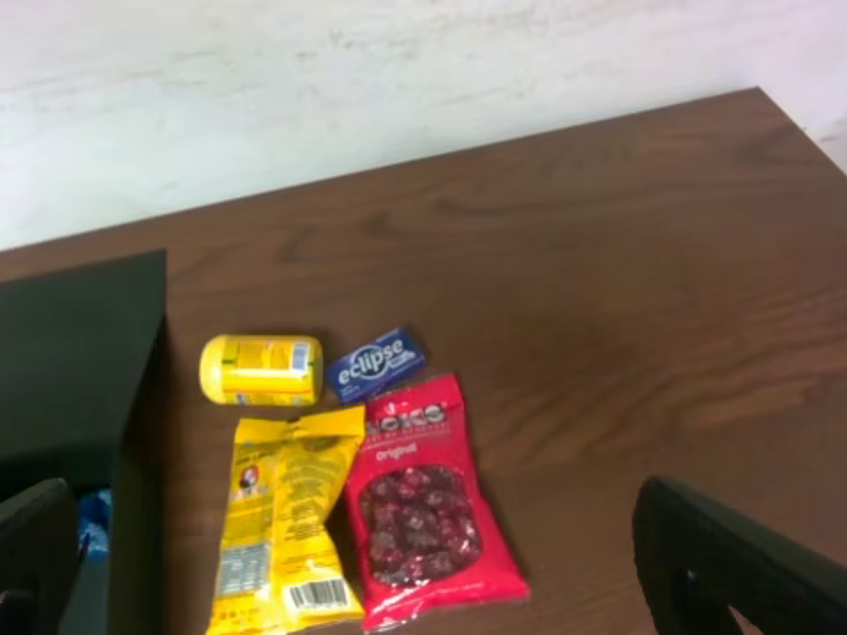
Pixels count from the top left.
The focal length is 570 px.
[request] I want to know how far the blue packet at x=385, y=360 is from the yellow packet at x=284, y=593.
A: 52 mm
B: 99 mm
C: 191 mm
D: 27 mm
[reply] C
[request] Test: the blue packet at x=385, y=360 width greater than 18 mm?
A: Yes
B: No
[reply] A
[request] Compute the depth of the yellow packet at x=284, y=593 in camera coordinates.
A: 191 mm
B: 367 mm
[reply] B
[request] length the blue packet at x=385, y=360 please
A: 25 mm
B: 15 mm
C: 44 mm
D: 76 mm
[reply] D
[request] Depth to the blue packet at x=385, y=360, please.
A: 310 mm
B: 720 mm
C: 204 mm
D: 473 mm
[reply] D
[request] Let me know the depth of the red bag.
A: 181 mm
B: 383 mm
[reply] B
